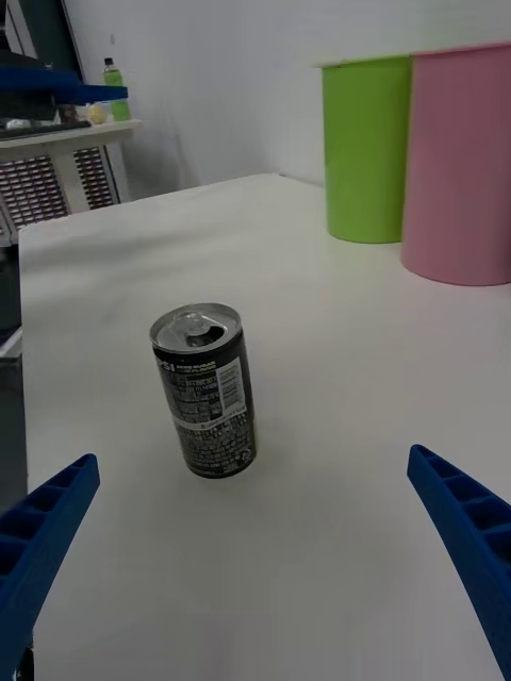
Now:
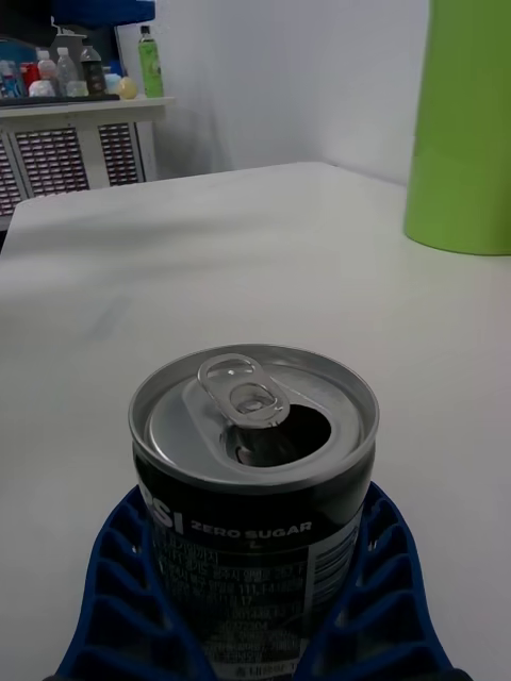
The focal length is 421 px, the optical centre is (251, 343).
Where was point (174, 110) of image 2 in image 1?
[140, 130]
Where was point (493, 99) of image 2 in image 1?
[366, 134]
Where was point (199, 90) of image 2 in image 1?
[162, 113]
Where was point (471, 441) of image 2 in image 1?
[338, 351]
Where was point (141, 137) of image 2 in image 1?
[111, 158]
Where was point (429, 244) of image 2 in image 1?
[342, 236]
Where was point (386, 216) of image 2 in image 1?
[316, 217]
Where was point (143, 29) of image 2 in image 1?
[106, 61]
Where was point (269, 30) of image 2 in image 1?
[218, 63]
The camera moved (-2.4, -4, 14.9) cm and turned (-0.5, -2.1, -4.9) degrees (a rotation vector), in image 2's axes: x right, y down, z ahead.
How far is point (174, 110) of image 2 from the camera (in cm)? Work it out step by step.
Match in image 1: (140, 130)
Lens distortion: small
With the camera's turn undone = (140, 130) rotated by (0.5, 2.1, 4.9) degrees = (174, 119)
Parallax in y = 119 - 110 = 9 px, too small to triangulate
Depth ≈ 186.3 cm
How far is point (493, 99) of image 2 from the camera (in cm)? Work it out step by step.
Match in image 1: (366, 134)
Lens distortion: too large to triangulate
Depth ≈ 35.2 cm
